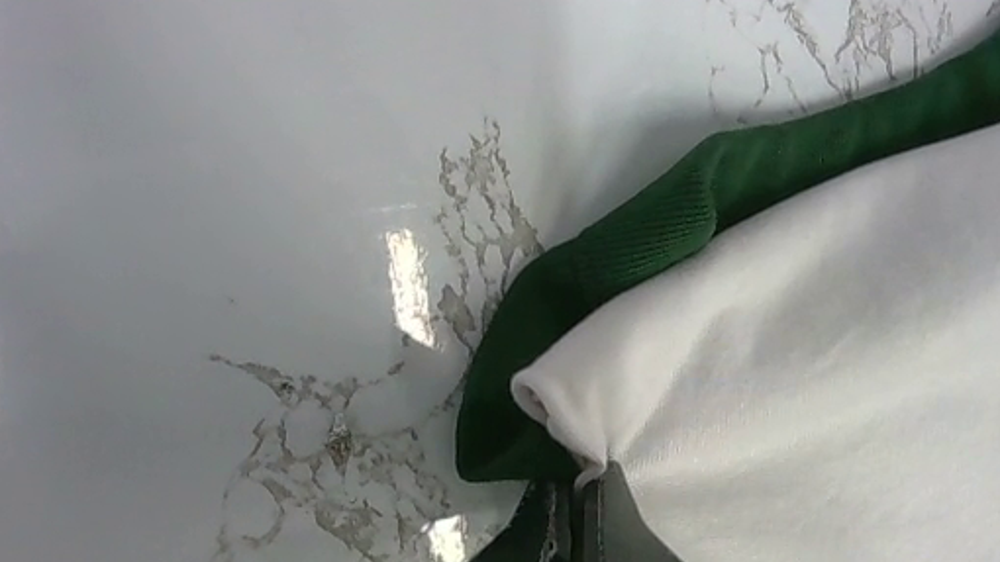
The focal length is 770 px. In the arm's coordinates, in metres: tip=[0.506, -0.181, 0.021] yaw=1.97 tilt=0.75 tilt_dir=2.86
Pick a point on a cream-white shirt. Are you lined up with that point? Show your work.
Cream-white shirt: pixel (891, 400)
Where the gripper would land if it went straight down: (560, 463)
Offset right in the image ≈ 0.075 m
Offset up in the image ≈ 0.005 m
Image right, in the arm's axes = (cos(yaw), sin(yaw)) = (cos(1.97), sin(1.97)) = (-0.389, 0.921)
Image up, in the arm's axes = (-sin(yaw), cos(yaw)) = (-0.921, -0.389)
Move = offset right * image right + offset up * image up = 0.075 * (-0.389, 0.921) + 0.005 * (-0.921, -0.389) = (-0.034, 0.067) m
Target = tip + move = (0.506, -0.181) + (-0.034, 0.067) = (0.472, -0.114) m
Length of the move = sqrt((-0.034)^2 + 0.067^2) = 0.075 m
Lined up (within 0.02 m)? 0.075 >= 0.02, so no
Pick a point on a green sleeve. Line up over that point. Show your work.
Green sleeve: pixel (675, 224)
Where the gripper would land if it went straight down: (560, 463)
Offset right in the image ≈ 0.019 m
Offset up in the image ≈ 0.047 m
Image right, in the arm's axes = (cos(yaw), sin(yaw)) = (cos(1.97), sin(1.97)) = (-0.389, 0.921)
Image up, in the arm's axes = (-sin(yaw), cos(yaw)) = (-0.921, -0.389)
Move = offset right * image right + offset up * image up = 0.019 * (-0.389, 0.921) + 0.047 * (-0.921, -0.389) = (-0.051, -0.001) m
Target = tip + move = (0.506, -0.181) + (-0.051, -0.001) = (0.455, -0.182) m
Length of the move = sqrt((-0.051)^2 + (-0.001)^2) = 0.051 m
Lined up before moving (within 0.02 m)? 0.051 >= 0.02, so no
